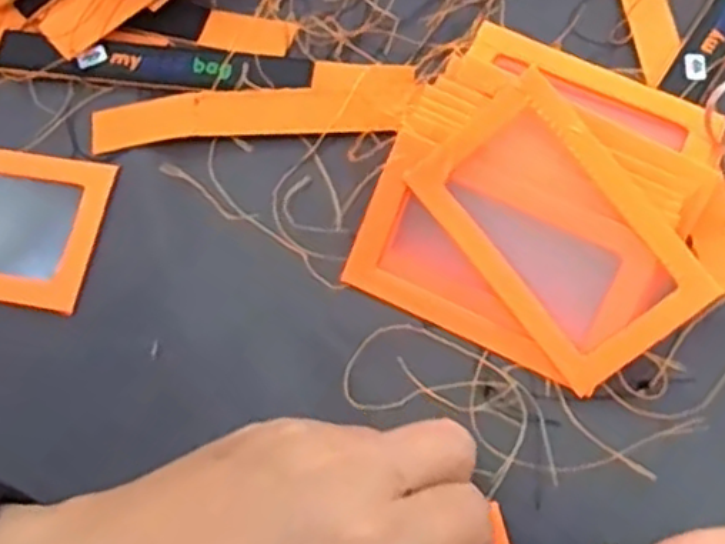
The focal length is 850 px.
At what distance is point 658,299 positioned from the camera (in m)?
0.298

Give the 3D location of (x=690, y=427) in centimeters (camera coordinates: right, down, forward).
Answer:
(12.0, 5.6, 30.7)

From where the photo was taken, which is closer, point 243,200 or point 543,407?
point 543,407

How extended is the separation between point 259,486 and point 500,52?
0.670 feet

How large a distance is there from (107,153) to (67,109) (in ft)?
0.098

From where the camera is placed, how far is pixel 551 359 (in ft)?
1.035

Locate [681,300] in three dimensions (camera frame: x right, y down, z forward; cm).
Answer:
(11.2, 1.0, 29.4)

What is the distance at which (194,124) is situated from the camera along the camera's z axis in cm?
35.6

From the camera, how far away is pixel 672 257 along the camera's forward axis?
294mm

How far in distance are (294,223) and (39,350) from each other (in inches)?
4.30

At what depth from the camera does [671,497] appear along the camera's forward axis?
297 millimetres

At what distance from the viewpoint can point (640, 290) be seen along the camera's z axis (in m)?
0.300

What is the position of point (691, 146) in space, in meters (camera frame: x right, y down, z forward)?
(0.129, -0.049, 0.324)

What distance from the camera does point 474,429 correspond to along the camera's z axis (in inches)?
12.30

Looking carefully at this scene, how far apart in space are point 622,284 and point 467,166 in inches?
2.79

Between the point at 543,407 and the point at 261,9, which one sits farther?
the point at 261,9

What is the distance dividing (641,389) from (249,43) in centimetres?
21.9

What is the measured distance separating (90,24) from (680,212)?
252 millimetres

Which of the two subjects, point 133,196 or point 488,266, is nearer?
point 488,266

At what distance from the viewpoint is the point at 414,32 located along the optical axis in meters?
0.371

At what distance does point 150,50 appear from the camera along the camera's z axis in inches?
14.64
